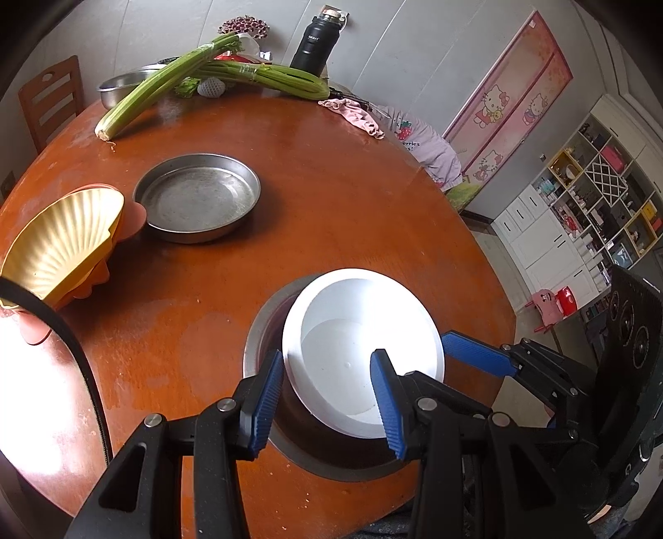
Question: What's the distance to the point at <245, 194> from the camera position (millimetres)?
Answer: 259

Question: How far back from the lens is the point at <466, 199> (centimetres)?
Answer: 208.6

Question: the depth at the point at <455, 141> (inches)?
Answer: 56.5

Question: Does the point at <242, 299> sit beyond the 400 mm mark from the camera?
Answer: No

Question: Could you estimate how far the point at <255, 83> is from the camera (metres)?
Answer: 0.432

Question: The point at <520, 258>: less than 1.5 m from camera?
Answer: No

